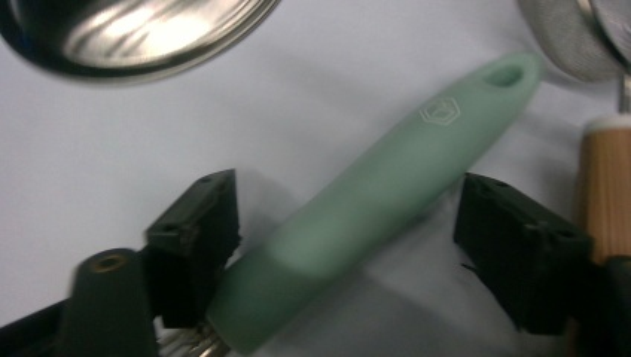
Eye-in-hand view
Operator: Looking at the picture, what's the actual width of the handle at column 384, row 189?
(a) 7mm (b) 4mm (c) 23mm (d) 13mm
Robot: c
